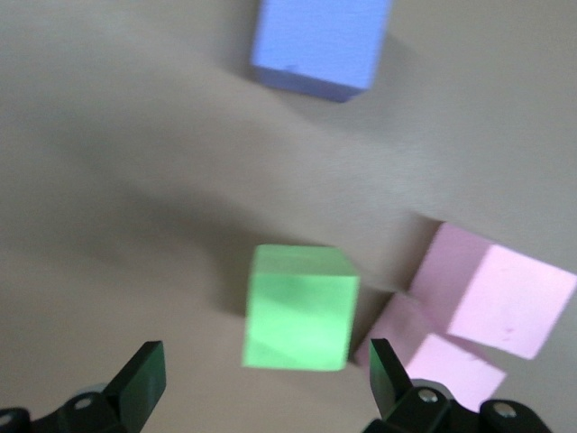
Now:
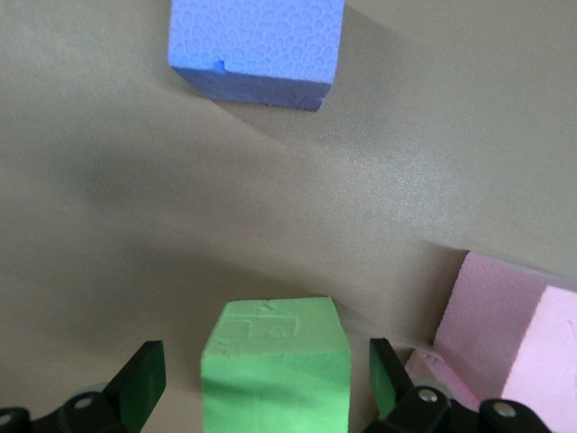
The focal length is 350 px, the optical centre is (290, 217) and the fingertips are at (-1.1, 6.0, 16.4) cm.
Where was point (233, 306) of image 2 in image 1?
[265, 247]
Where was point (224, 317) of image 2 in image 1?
[260, 254]
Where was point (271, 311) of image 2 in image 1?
[294, 253]
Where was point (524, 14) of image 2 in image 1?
[505, 46]
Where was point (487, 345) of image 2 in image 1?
[447, 288]
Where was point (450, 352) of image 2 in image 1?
[420, 294]
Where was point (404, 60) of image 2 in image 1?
[414, 71]
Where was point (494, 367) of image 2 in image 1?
[449, 303]
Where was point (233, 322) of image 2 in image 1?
[267, 257]
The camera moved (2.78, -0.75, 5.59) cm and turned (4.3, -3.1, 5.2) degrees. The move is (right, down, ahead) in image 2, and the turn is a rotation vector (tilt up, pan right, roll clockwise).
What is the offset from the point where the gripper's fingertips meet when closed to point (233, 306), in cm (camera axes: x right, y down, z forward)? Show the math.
In image 1: (265, 247)
Lens distortion: small
With the camera's turn undone = (265, 247) rotated by (-4.3, 3.1, -5.2) degrees = (288, 275)
Parallax in x = 288 − 233 = 55 px
Pixels from centre = 288 − 290 = -2 px
Depth = (focal length × move right − pixels from centre × move ahead) ÷ parallax = (350 × 2.78 − (-2) × 5.59) ÷ 55 = (973 − (-11.18)) ÷ 55 = 984.18 ÷ 55 = 17.9 cm
Right of the camera = (x − centre x) × depth ÷ focal length = (233 − 290) × 17.9 ÷ 350 = -2.9 cm
Down from the camera = (y − centre y) × depth ÷ focal length = (306 − 217) × 17.9 ÷ 350 = 4.6 cm
Offset = (right, down, depth) − fingertips = (-2.9, 4.6, 17.9) − (-1.1, 6.0, 16.4) = (-1.8, -1.4, 1.5) cm
Between the fingers? no
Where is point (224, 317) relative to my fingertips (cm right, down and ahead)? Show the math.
In image 1: (260, 254)
Lens distortion: small
With the camera's turn undone = (260, 254) rotated by (-4.3, 3.1, -5.2) degrees = (283, 282)
Parallax in x = 283 − 224 = 59 px
Pixels from centre = 283 − 290 = -7 px
Depth = (focal length × move right − pixels from centre × move ahead) ÷ parallax = (350 × 2.78 − (-7) × 5.59) ÷ 59 = (973 − (-39.13)) ÷ 59 = 1012.13 ÷ 59 = 17.2 cm
Right of the camera = (x − centre x) × depth ÷ focal length = (224 − 290) × 17.2 ÷ 350 = -3.2 cm
Down from the camera = (y − centre y) × depth ÷ focal length = (317 − 217) × 17.2 ÷ 350 = 4.9 cm
Offset = (right, down, depth) − fingertips = (-3.2, 4.9, 17.2) − (-1.1, 6.0, 16.4) = (-2.1, -1.1, 0.8) cm
Between the fingers? maybe
